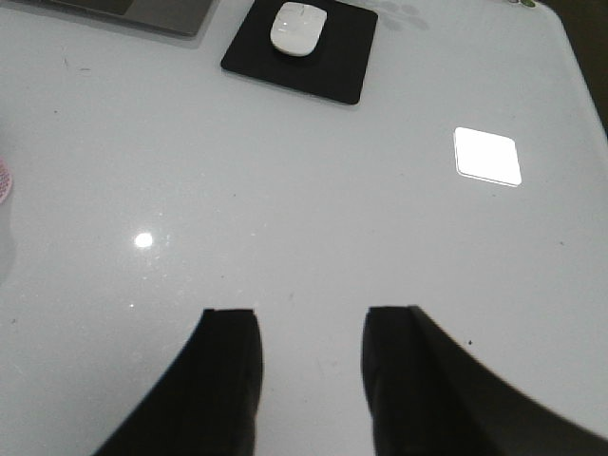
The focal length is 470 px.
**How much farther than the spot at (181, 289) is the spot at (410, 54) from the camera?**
24.8 centimeters.

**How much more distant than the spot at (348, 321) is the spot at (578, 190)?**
13.8 centimeters.

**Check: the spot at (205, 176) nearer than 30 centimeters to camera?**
No.

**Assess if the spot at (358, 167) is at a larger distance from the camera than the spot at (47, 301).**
Yes.

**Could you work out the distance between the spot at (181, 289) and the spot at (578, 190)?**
43.1 centimeters.

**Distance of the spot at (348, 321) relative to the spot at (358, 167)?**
17.2 centimeters.

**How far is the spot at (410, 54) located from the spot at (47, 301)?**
50.8 centimeters.

